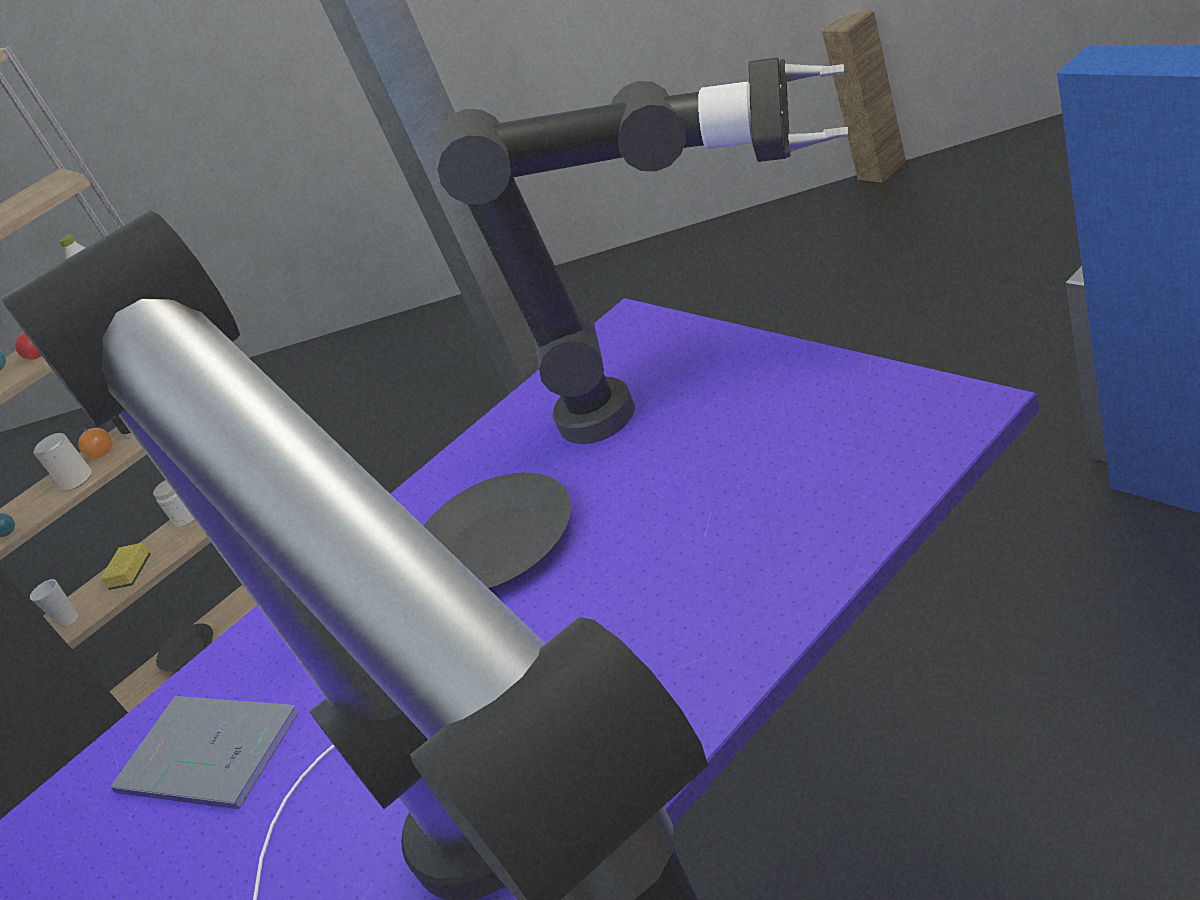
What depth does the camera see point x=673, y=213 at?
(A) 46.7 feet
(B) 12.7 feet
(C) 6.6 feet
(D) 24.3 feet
(B)
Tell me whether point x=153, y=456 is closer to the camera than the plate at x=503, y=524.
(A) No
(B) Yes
(B)
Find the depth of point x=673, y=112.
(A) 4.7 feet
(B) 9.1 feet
(A)
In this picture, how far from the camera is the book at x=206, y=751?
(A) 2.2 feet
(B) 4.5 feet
(B)
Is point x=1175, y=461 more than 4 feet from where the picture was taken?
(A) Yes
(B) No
(A)
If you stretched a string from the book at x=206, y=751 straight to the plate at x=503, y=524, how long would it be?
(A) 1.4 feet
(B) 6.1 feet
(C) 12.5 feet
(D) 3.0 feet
(A)
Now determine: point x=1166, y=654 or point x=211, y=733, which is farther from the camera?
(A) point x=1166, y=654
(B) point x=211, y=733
(A)
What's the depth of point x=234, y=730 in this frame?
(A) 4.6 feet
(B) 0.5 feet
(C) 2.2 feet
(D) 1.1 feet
(A)
